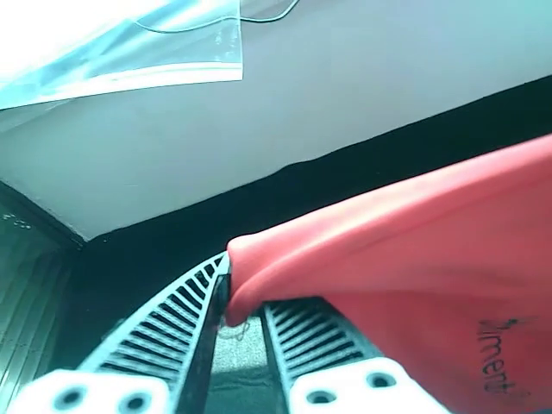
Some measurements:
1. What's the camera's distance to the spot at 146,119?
24.0 in.
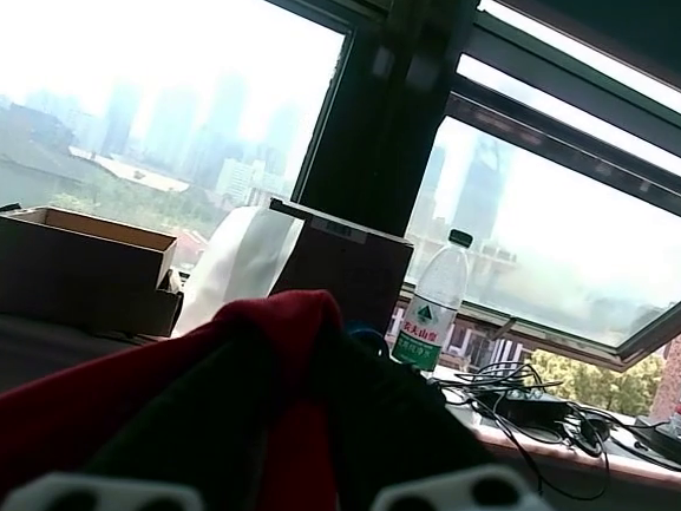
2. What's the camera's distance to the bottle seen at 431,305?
31.4 in.
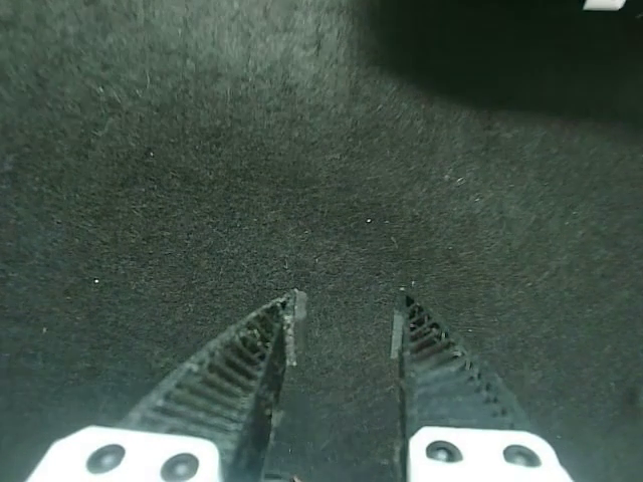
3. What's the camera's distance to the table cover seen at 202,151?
7.5 in.
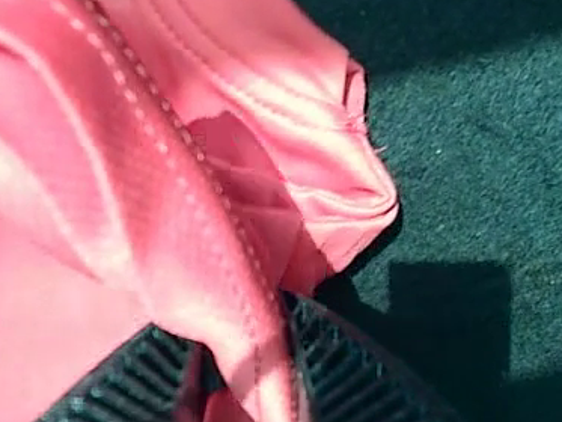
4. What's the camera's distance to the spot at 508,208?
7.4 in.
